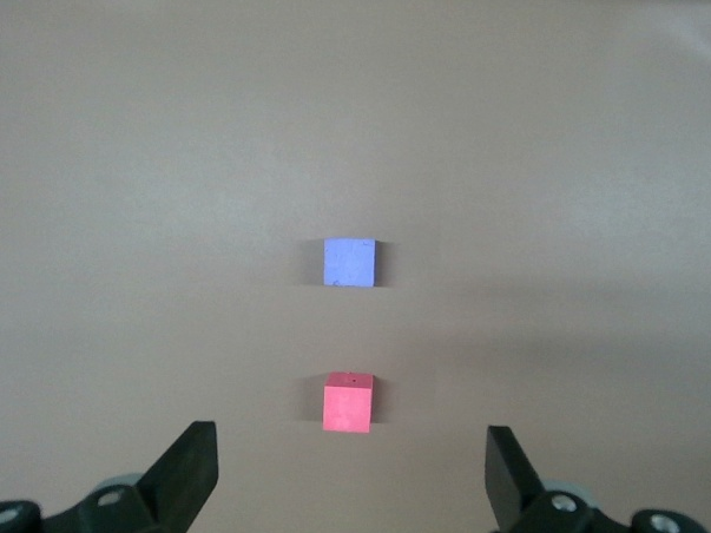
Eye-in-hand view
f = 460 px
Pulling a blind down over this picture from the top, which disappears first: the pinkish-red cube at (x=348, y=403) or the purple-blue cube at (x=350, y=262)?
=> the purple-blue cube
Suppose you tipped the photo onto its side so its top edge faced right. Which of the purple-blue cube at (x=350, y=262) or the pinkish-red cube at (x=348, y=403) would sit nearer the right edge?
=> the purple-blue cube
